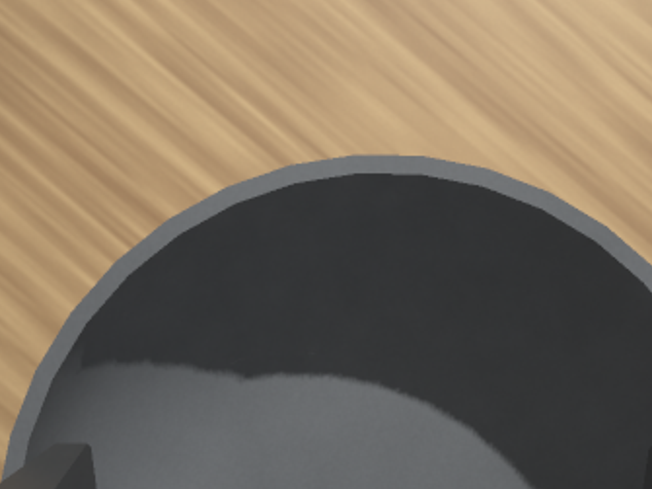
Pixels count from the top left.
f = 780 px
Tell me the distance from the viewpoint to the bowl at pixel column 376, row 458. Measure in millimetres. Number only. 159
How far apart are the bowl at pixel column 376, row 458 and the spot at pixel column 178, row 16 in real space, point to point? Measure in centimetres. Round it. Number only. 10
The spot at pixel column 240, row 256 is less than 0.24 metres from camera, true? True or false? true
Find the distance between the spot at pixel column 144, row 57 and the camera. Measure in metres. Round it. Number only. 0.17
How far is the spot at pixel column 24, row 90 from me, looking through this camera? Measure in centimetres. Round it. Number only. 17
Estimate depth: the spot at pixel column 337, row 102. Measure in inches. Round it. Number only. 7
